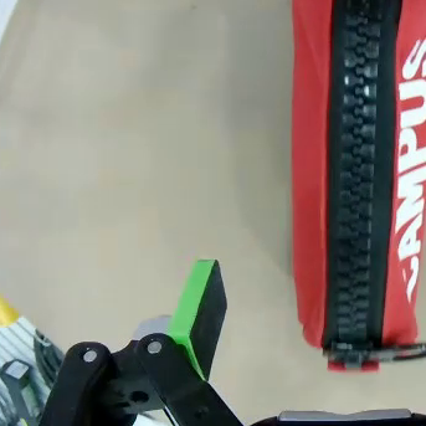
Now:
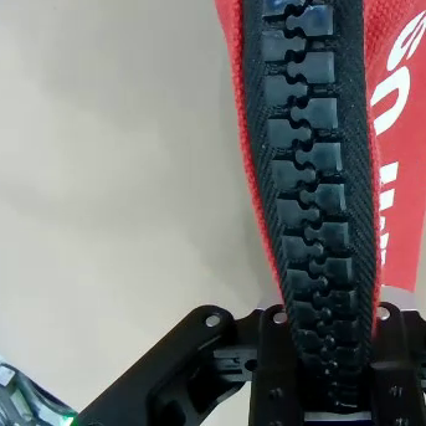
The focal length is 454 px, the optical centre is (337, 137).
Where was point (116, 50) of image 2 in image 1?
[193, 73]
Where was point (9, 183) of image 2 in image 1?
[86, 170]
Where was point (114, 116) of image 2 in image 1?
[187, 120]
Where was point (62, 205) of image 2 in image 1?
[133, 188]
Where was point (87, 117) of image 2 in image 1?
[165, 120]
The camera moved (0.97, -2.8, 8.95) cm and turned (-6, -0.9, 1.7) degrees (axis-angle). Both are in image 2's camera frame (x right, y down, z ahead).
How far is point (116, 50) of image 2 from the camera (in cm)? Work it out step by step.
Match in image 1: (193, 73)
Lens distortion: too large to triangulate
Depth by eye ≈ 18.4 cm
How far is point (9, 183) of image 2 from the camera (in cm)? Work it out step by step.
Match in image 1: (86, 170)
Lens distortion: too large to triangulate
Depth by eye ≈ 21.2 cm
